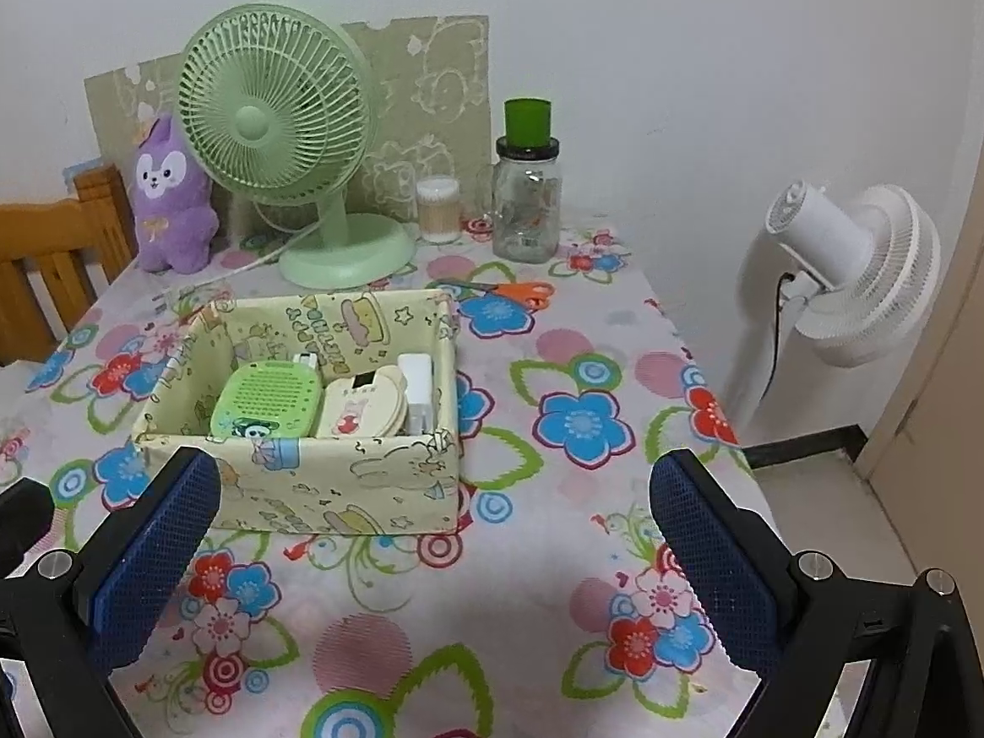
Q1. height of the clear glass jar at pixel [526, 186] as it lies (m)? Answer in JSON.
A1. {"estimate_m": 0.130}

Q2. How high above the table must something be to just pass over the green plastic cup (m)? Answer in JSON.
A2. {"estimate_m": 0.184}

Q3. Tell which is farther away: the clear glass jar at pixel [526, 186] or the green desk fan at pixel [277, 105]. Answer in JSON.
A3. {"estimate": "clear glass jar"}

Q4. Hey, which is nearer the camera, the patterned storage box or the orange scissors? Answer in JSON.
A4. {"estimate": "patterned storage box"}

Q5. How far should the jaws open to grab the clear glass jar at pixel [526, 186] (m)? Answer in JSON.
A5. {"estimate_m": 0.076}

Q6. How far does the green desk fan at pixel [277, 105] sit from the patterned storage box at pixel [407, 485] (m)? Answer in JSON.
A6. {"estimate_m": 0.342}

